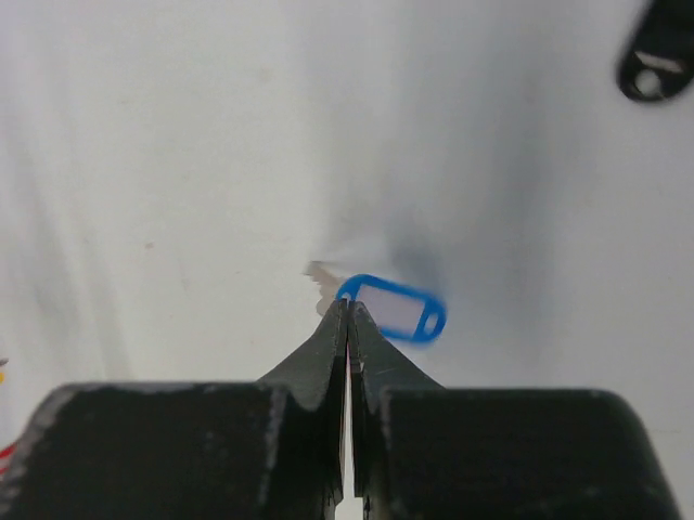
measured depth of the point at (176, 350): 11 in
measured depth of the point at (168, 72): 9 in
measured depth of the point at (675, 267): 5 in
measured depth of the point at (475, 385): 7 in
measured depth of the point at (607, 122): 5 in
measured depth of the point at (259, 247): 9 in
